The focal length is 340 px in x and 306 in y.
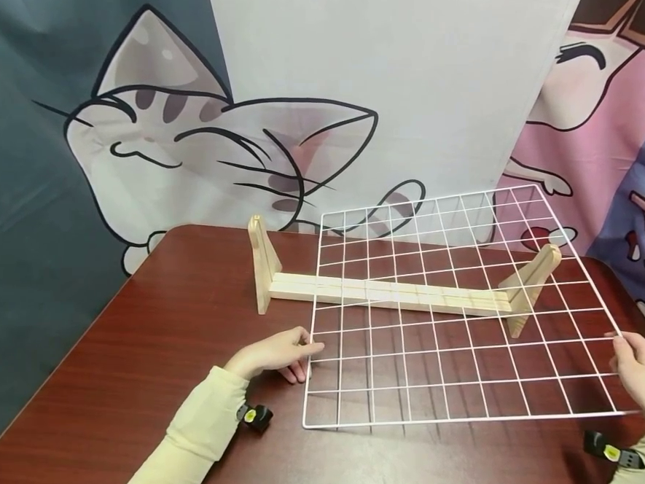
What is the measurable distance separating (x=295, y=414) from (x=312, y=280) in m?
0.238

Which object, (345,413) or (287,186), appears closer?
(345,413)

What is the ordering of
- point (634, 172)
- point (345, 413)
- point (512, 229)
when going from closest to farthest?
point (345, 413), point (634, 172), point (512, 229)

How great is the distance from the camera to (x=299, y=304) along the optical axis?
0.645 m

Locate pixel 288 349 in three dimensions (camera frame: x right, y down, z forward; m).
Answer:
(-0.044, 0.161, 0.470)

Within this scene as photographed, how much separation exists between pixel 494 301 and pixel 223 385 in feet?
1.526

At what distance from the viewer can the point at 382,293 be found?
62.2 centimetres

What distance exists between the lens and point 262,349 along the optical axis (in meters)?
0.456

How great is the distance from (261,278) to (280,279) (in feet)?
0.185

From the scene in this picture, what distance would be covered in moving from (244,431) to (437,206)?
55.0cm

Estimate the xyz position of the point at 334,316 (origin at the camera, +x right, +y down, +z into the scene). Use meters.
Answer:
(0.022, 0.147, 0.609)

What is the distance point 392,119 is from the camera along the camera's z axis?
579mm

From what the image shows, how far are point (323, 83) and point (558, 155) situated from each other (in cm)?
44.5

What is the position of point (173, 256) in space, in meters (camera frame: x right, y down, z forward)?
(-0.305, 0.034, 0.751)

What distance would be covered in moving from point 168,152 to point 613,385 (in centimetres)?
82.9

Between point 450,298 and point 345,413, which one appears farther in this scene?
point 450,298

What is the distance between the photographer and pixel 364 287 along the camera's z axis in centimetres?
63.2

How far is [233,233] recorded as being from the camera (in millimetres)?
820

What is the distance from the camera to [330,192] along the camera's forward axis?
0.718 metres

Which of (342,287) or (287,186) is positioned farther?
(287,186)

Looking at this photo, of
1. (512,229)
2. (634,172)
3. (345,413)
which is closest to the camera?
(345,413)

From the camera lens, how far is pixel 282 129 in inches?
24.41

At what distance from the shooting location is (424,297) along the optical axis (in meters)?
0.603
